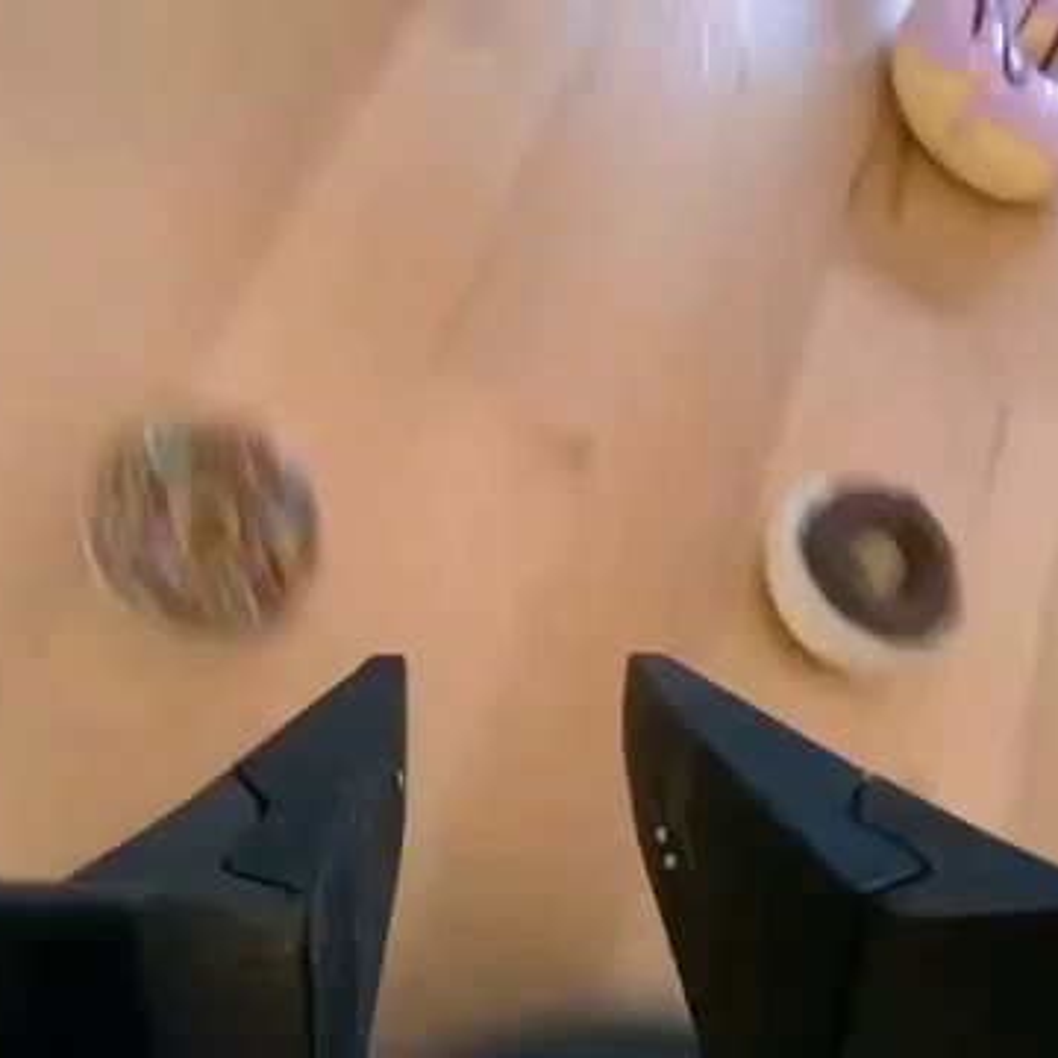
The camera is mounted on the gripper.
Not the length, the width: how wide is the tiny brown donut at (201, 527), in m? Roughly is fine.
0.05 m.
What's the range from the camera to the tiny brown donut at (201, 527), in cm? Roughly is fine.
22 cm.
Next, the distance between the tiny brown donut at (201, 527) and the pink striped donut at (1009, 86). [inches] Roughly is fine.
11 in.
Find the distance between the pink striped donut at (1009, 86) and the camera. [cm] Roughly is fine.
28 cm.
